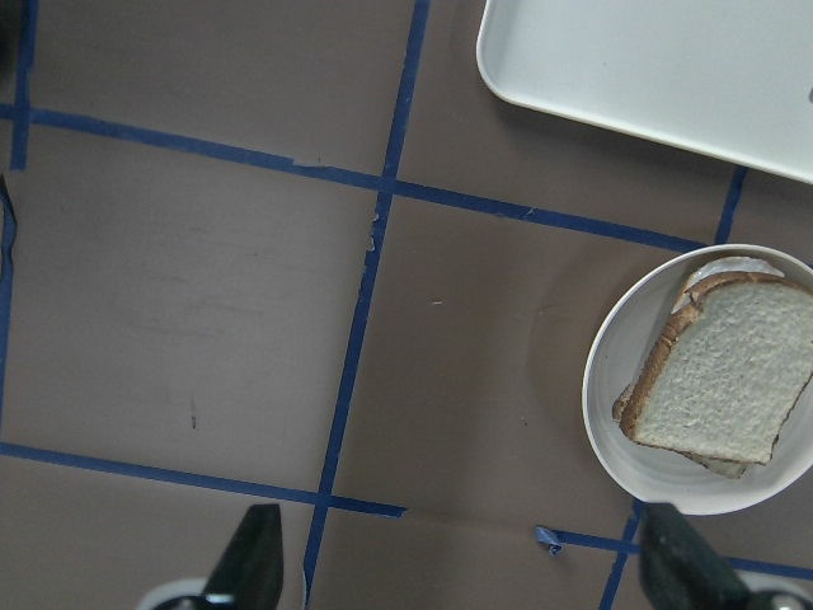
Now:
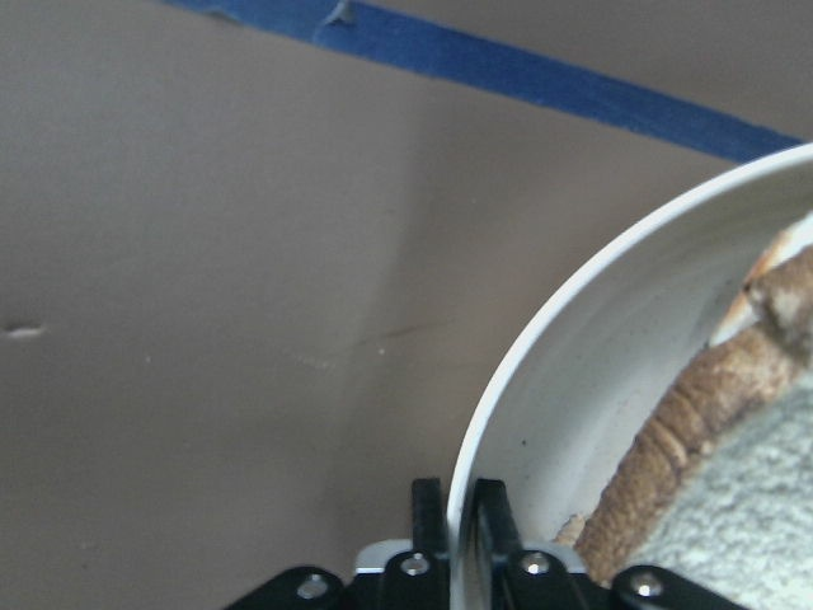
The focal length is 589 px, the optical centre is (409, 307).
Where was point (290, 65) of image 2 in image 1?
[518, 226]
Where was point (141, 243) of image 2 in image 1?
[473, 276]
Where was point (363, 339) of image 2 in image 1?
[536, 309]
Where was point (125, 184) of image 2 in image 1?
[470, 260]
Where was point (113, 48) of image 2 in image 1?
[472, 224]
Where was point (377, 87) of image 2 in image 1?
[543, 230]
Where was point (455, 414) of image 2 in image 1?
[567, 338]
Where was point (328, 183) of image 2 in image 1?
[527, 258]
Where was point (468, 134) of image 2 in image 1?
[570, 243]
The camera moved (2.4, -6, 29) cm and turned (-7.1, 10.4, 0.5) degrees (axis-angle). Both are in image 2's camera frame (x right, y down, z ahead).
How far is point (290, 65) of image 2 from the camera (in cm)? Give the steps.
Same point in image 1: (518, 226)
Lens distortion: small
Corrected for the turn = (518, 226) rotated by (7.1, -10.4, -0.5) degrees = (410, 151)
Shift in x = 410 - 290 = 120 px
Pixels from centre = 410 - 409 = 1 px
Depth = (focal length × move right - pixels from centre × move ahead) / shift = (589 × 2.4 - 1 × 29) / 120 = (1413.6 - 29) / 120 = 1384.6 / 120 = 11.5 cm
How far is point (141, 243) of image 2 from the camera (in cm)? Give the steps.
Same point in image 1: (473, 276)
Lens distortion: small
Corrected for the turn = (473, 276) rotated by (7.1, -10.4, -0.5) degrees = (365, 202)
Shift in x = 365 - 141 = 224 px
Pixels from centre = 365 - 409 = -44 px
Depth = (focal length × move right - pixels from centre × move ahead) / shift = (589 × 2.4 - (-44) × 29) / 224 = (1413.6 - (-1276)) / 224 = 2689.6 / 224 = 12.0 cm
